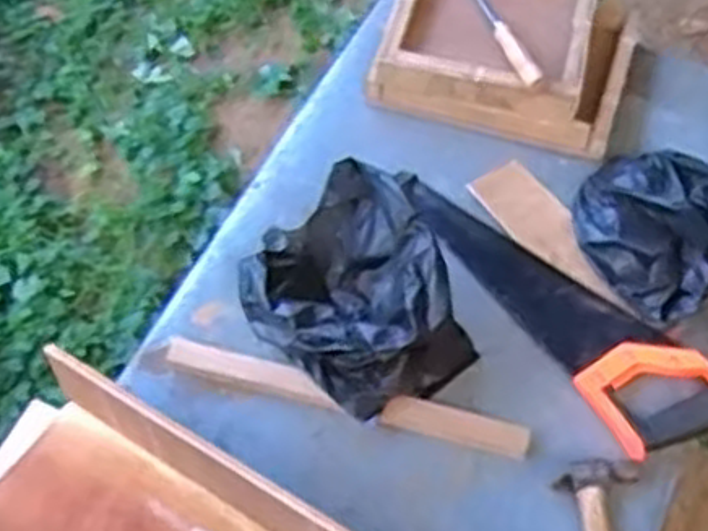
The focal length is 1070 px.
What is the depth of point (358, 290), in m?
0.945
